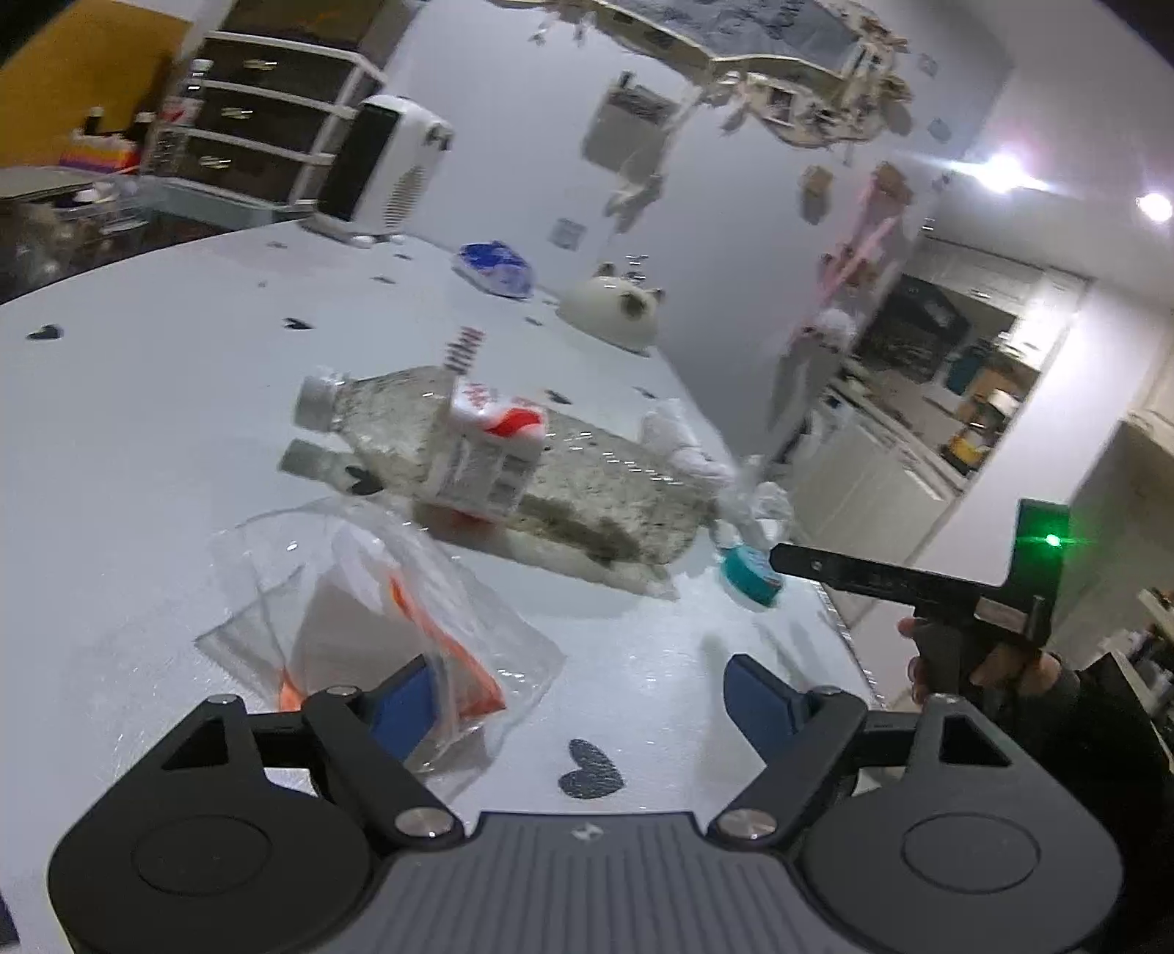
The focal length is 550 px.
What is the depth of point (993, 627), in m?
0.24
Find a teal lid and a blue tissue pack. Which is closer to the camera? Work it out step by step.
Teal lid: at (748, 568), depth ≈ 37.3 cm
Blue tissue pack: at (491, 266), depth ≈ 75.4 cm
Comparison: 37.3 < 75.4
Answer: teal lid
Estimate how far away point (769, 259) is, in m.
0.98
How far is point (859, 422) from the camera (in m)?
2.45
